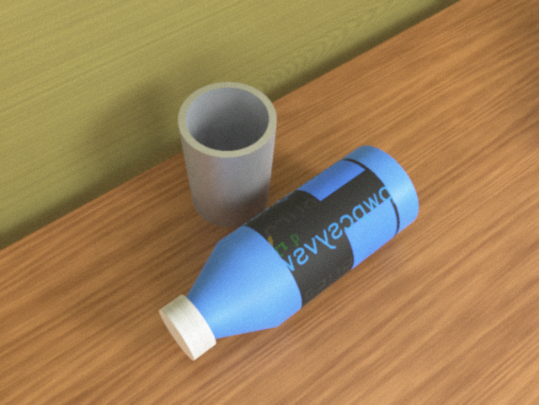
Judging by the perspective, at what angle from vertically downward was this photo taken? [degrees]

33°.

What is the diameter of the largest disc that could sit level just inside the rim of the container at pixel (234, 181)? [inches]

1.7 inches.

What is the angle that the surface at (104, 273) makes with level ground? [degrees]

0°.

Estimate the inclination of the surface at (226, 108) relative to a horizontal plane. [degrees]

89°.

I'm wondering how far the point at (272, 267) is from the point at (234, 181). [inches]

2.2 inches.

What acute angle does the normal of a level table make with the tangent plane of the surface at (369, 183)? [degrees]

82°.

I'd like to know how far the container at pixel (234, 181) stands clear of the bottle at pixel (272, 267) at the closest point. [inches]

0.5 inches.

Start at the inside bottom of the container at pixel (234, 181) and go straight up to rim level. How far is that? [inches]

2.7 inches.

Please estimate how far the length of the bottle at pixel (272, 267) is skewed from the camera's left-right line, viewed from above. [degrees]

39°.

